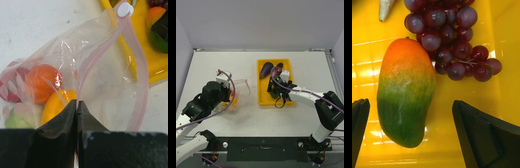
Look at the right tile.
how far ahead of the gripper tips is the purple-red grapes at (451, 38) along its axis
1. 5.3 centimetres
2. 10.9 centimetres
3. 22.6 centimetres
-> 1
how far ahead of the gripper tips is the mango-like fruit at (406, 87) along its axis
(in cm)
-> 1.0 centimetres.
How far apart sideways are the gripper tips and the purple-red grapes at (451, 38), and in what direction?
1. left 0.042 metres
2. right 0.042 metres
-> 2
